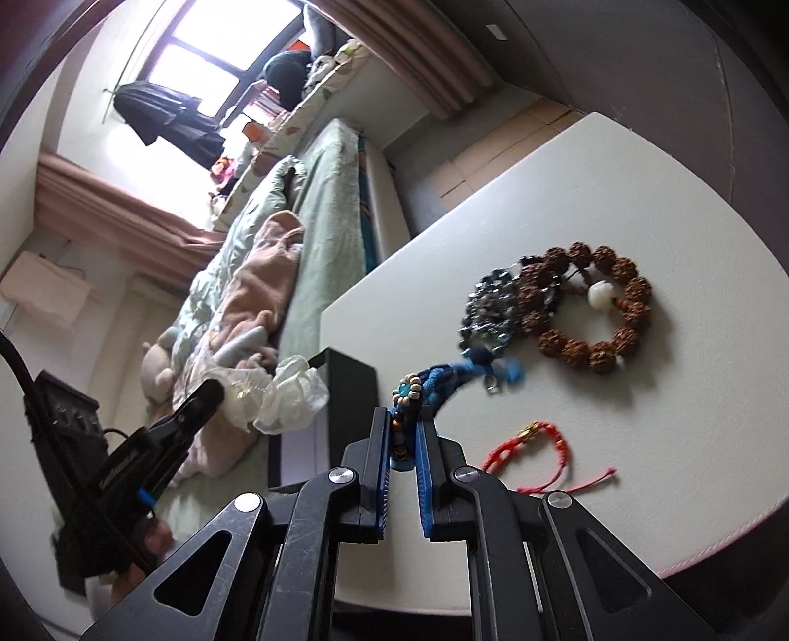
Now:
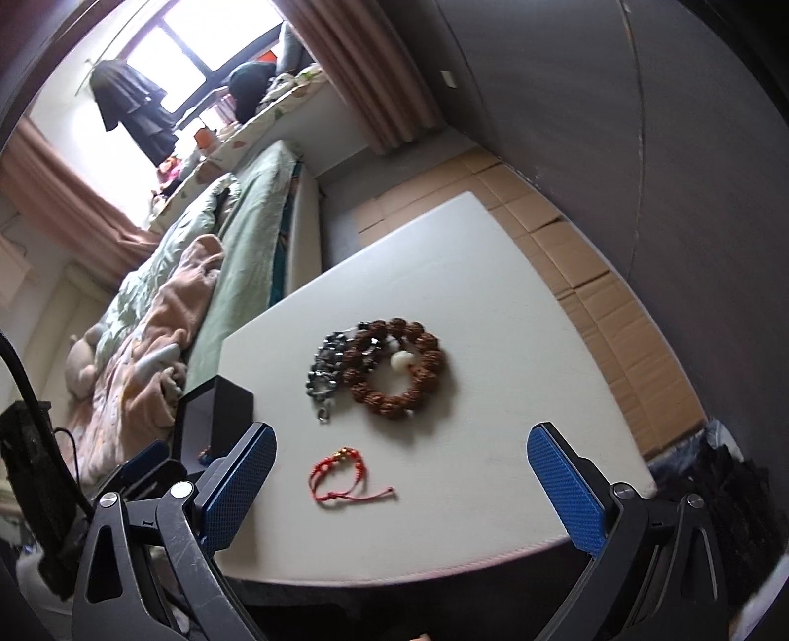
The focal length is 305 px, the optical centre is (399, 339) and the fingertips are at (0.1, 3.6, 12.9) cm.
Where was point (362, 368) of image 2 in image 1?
[544, 311]
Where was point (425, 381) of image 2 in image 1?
[639, 317]
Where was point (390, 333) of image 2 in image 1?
[574, 261]
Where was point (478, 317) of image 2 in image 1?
[668, 238]
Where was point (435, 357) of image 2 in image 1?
[644, 284]
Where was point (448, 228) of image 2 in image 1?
[587, 148]
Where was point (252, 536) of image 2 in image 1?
[390, 555]
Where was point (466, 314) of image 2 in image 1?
[653, 235]
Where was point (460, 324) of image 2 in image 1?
[651, 247]
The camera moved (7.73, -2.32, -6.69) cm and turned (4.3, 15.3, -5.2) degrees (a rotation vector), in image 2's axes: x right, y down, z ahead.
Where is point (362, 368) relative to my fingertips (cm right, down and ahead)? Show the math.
In image 1: (544, 311)
Lens distortion: too large to triangulate
Estimated depth ≈ 27.2 cm
Right of the camera = (x - centre x) · depth / focal length = (362 - 399) · 27.2 / 305 = -3.3 cm
Down from the camera = (y - centre y) · depth / focal length = (368 - 339) · 27.2 / 305 = 2.6 cm
Offset = (right, down, depth) - fingertips = (-3.3, 2.6, 27.2) - (0.1, 3.6, 12.9) = (-3.4, -1.0, 14.3) cm
Is that point where the fingertips would close? no
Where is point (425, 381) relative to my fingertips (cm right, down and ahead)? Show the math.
In image 1: (639, 317)
Lens distortion: too large to triangulate
Estimated depth ≈ 23.0 cm
Right of the camera = (x - centre x) · depth / focal length = (425 - 399) · 23.0 / 305 = 2.0 cm
Down from the camera = (y - centre y) · depth / focal length = (381 - 339) · 23.0 / 305 = 3.2 cm
Offset = (right, down, depth) - fingertips = (2.0, 3.2, 23.0) - (0.1, 3.6, 12.9) = (1.9, -0.4, 10.1) cm
Is that point where the fingertips would close? no
